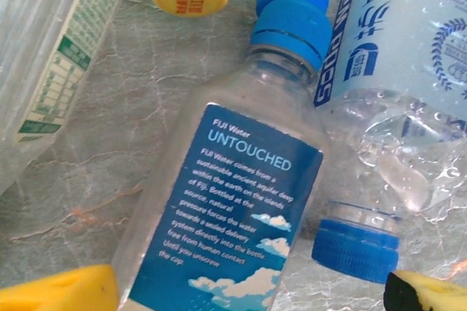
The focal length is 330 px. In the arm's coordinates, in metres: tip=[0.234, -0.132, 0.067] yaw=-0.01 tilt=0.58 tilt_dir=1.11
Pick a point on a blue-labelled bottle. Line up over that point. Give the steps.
Blue-labelled bottle: at (403, 81)
Going straight down, the gripper lands at: (244, 285)
Gap right in the image ~ 0.055 m
Gap up in the image ~ 0.064 m
Image right, in the arm's axes = (cos(yaw), sin(yaw)) = (cos(-0.01), sin(-0.01)) = (1.000, -0.010)
Image up, in the arm's axes = (-sin(yaw), cos(yaw)) = (0.010, 1.000)
Move = gap right * image right + gap up * image up = 0.055 * (1.000, -0.010) + 0.064 * (0.010, 1.000) = (0.056, 0.063) m
Goal = tip + move = (0.234, -0.132) + (0.056, 0.063) = (0.290, -0.069) m
Length of the move = sqrt(0.056**2 + 0.063**2) = 0.084 m
Lined up before moving (within 0.02 m)? 0.084 >= 0.02, so no
